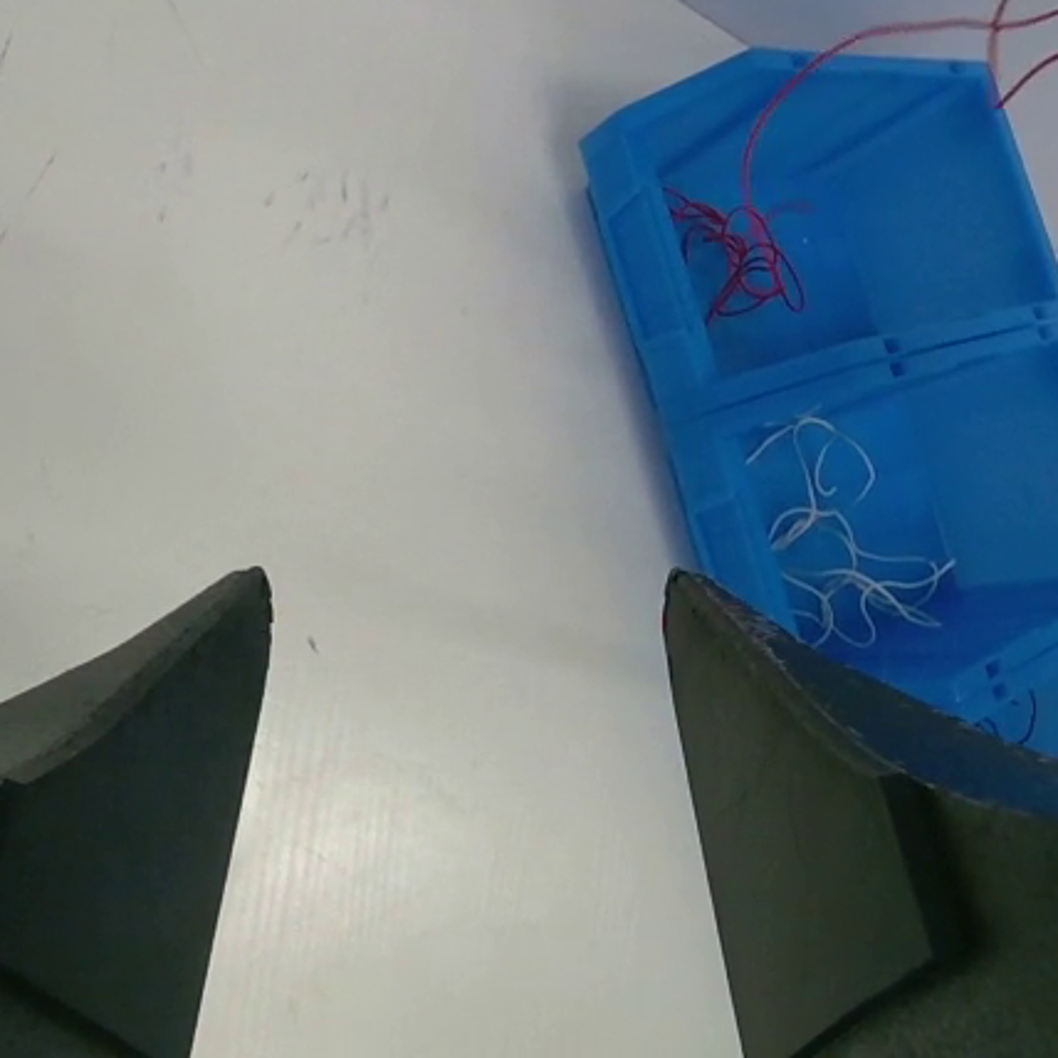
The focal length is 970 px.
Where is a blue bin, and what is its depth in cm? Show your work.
Position in the image: (631, 292)
Edges: (778, 53), (860, 364)
Size in pixels = √((860 - 778)² + (364 - 53)²) = 322 px
Physical size ≈ 14.8 cm
Distance = focal length · physical size / size in pixels = 970 · 14.8 / 322 = 44.6 cm
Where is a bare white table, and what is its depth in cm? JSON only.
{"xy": [53, 243], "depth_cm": 37.1}
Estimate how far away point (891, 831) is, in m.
0.069
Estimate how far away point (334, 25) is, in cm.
45.6
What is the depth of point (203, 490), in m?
0.381
